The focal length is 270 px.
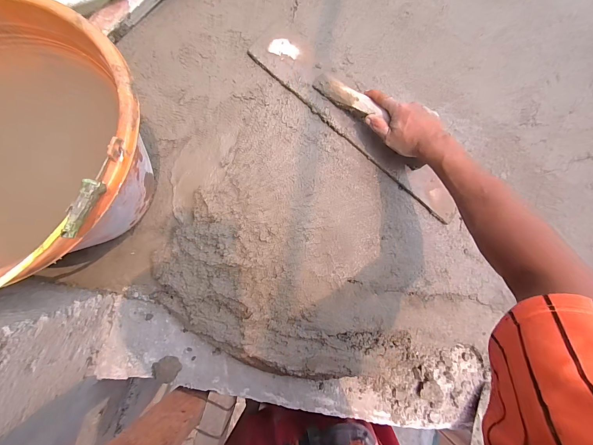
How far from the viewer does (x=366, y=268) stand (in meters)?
0.479

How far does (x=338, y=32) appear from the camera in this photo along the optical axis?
52.4cm

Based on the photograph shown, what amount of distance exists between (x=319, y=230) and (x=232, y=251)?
15.4 cm

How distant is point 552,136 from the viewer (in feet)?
1.109

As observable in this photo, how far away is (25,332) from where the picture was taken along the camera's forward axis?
0.250m

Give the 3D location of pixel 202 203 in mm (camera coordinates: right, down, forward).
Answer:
(-151, -30, 422)

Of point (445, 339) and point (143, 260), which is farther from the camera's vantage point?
point (445, 339)

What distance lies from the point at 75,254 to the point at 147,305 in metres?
0.133

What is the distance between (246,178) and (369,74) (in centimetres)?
30.3

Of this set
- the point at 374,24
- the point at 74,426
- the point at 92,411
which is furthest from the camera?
the point at 374,24

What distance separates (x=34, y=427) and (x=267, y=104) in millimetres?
544

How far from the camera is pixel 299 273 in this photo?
452mm

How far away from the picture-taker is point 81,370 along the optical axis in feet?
1.201

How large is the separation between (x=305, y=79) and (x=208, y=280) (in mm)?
393

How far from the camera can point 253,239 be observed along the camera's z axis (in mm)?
439

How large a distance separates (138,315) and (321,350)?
0.301 meters

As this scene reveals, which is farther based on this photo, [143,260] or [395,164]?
[395,164]

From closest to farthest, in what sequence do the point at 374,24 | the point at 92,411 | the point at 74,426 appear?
the point at 74,426, the point at 92,411, the point at 374,24

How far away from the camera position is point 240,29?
48.4cm

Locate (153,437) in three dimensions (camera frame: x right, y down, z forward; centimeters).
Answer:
(-17.4, 26.0, 32.2)

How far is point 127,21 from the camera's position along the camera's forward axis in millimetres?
432

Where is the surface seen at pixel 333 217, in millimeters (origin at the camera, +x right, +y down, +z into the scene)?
(65, -10, 477)

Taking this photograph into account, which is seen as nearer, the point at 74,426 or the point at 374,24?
the point at 74,426
